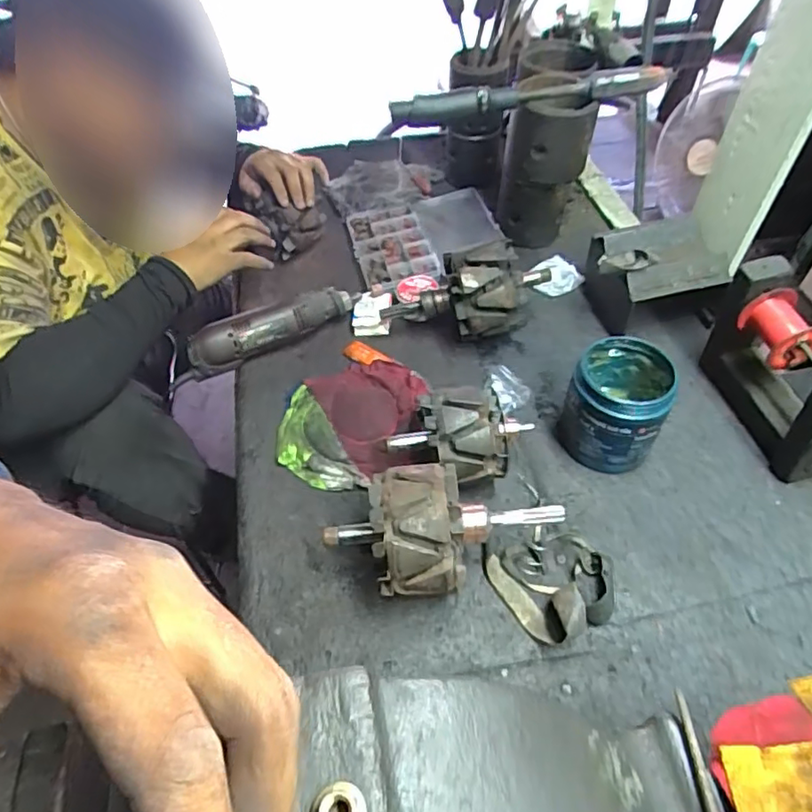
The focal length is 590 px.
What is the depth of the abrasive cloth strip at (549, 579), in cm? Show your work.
Opposite edges: (485, 576), (613, 576)
Physical span ≈ 10.8 cm
Span in pixels = 613 − 485 = 128 px
Depth = focal length × physical span ÷ span in pixels = 590 × 10.8 ÷ 128 = 49.8 cm
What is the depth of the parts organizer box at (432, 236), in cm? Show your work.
Opposite edges: (354, 257), (497, 225)
Physical span ≈ 20.4 cm
Span in pixels = √((497 − 354)² + (257 − 225)²) = 147 px
Depth = focal length × physical span ÷ span in pixels = 590 × 20.4 ÷ 147 = 81.9 cm
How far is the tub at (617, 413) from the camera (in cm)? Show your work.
Opposite edges: (646, 341), (584, 466)
Physical span ≈ 13.3 cm
Span in pixels = √((646 − 584)² + (466 − 341)²) = 140 px
Depth = focal length × physical span ÷ span in pixels = 590 × 13.3 ÷ 140 = 56.0 cm
